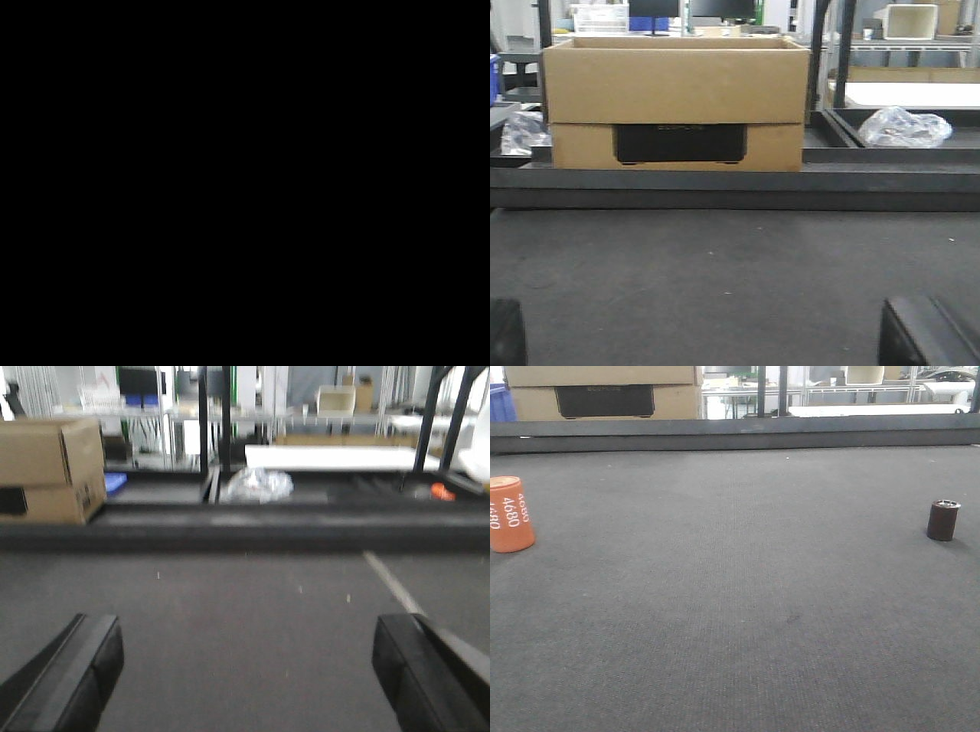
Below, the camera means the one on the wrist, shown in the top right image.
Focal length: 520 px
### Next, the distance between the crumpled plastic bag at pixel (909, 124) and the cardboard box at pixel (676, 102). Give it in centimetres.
About 104.1 cm apart.

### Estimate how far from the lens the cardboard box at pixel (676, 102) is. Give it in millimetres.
The cardboard box at pixel (676, 102) sits about 917 mm away.

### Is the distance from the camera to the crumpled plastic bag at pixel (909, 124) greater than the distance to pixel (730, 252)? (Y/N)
Y

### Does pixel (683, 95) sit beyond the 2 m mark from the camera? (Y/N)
N

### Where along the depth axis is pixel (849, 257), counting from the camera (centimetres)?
83.0 cm or so.

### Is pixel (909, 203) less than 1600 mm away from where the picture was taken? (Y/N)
Y

